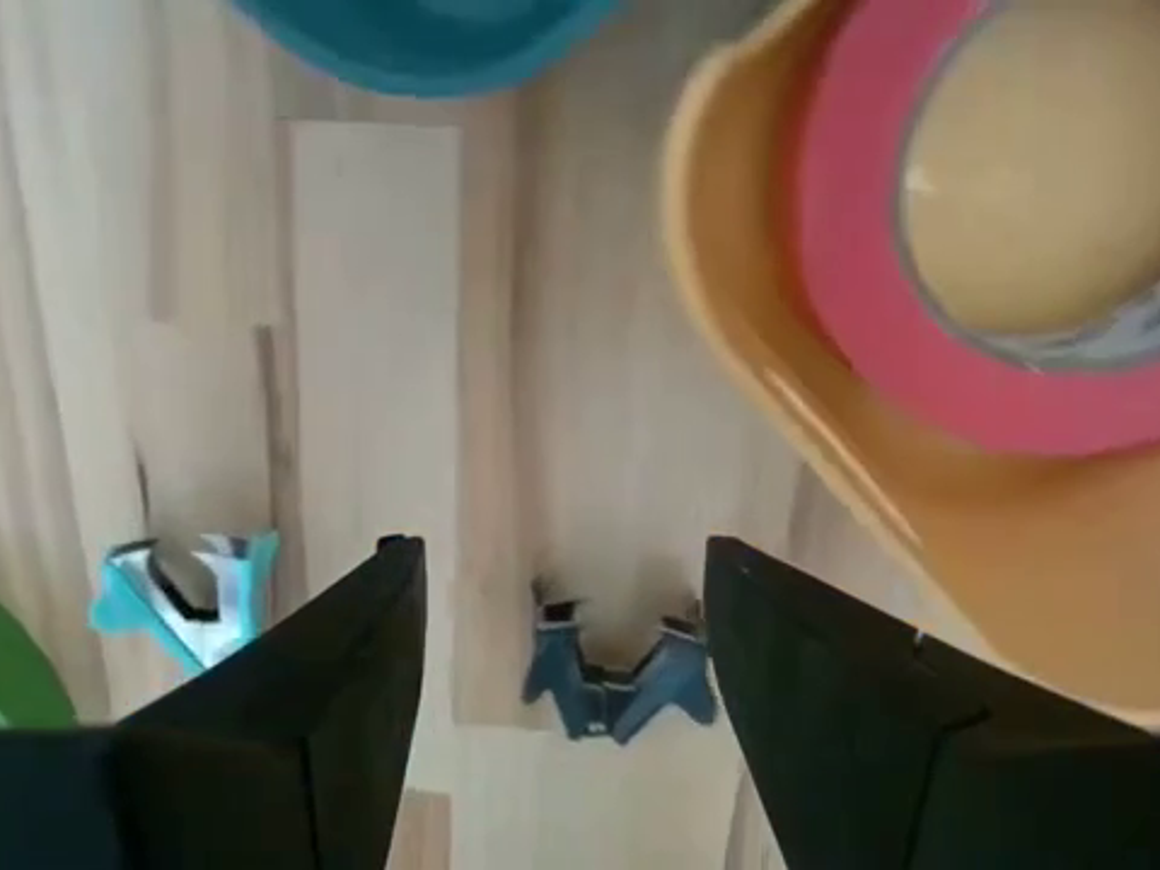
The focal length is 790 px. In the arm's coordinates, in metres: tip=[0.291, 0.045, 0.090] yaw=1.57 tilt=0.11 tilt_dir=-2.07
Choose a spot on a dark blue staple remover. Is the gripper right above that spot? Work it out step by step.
Dark blue staple remover: pixel (619, 682)
Where the gripper would land: (578, 400)
Offset right in the image ≈ 0.014 m
Offset up in the image ≈ -0.079 m
Image right, in the arm's axes = (cos(yaw), sin(yaw)) = (cos(1.57), sin(1.57)) = (0.001, 1.000)
Image up, in the arm's axes = (-sin(yaw), cos(yaw)) = (-1.000, 0.001)
Move = offset right · image right + offset up · image up = 0.014 · (0.001, 1.000) + (-0.079) · (-1.000, 0.001) = (0.079, 0.014) m
Goal = tip + move = (0.291, 0.045) + (0.079, 0.014) = (0.370, 0.059) m
Length of the move = √(0.079² + 0.014²) = 0.080 m
Lined up (within 0.02 m)? 0.080 ≥ 0.02, so no
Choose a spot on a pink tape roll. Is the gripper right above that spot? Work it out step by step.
Pink tape roll: pixel (977, 267)
Where the gripper would land: (578, 400)
Offset right in the image ≈ 0.094 m
Offset up in the image ≈ 0.037 m
Image right, in the arm's axes = (cos(yaw), sin(yaw)) = (cos(1.57), sin(1.57)) = (0.001, 1.000)
Image up, in the arm's axes = (-sin(yaw), cos(yaw)) = (-1.000, 0.001)
Move = offset right · image right + offset up · image up = 0.094 · (0.001, 1.000) + 0.037 · (-1.000, 0.001) = (-0.037, 0.094) m
Goal = tip + move = (0.291, 0.045) + (-0.037, 0.094) = (0.254, 0.139) m
Length of the move = √((-0.037)² + 0.094²) = 0.101 m
Lined up (within 0.02 m)? 0.101 ≥ 0.02, so no
